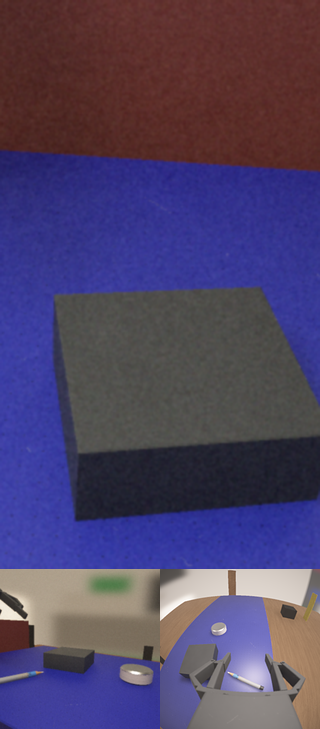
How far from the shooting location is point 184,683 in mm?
276

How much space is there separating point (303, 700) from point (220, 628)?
4.845 feet

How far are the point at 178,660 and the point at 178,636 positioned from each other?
6.918 ft

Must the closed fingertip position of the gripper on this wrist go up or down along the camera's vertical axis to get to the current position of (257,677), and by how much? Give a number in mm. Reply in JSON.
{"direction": "down", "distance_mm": 91}

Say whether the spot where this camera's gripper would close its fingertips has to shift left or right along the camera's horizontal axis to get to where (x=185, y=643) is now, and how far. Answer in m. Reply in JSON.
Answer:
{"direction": "left", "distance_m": 0.336}

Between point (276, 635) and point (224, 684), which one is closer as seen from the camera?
point (224, 684)

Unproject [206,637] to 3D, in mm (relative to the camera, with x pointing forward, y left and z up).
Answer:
(438, 186, 60)

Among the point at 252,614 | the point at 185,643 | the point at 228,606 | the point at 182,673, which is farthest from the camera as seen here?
the point at 228,606

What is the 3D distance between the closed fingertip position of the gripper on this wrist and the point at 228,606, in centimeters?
68.4

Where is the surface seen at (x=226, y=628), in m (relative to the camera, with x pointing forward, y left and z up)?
(0.487, 0.079, 0.125)

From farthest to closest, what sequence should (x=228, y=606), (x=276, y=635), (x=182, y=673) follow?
(x=276, y=635) → (x=228, y=606) → (x=182, y=673)

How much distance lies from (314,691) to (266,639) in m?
1.46

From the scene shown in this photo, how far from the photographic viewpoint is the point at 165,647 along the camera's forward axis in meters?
1.65

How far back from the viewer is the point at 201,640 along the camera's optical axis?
42.7 centimetres

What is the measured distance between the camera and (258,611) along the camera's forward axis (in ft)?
2.07

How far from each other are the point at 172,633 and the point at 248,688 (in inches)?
111.38

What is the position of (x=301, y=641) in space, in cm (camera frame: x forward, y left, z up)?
(165.5, -147.7, 19.0)

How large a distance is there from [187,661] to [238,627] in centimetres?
33.4

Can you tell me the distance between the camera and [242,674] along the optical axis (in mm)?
306

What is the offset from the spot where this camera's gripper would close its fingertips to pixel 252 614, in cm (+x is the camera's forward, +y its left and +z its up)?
(42.8, -7.7, 27.4)

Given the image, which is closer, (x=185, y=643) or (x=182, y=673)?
(x=182, y=673)

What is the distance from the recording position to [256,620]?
1.759ft

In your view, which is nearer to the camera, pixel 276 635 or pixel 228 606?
pixel 228 606

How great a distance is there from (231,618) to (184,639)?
1.127ft

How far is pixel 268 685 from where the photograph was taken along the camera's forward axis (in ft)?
0.90

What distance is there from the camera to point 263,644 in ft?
1.31

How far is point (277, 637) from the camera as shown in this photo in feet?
5.67
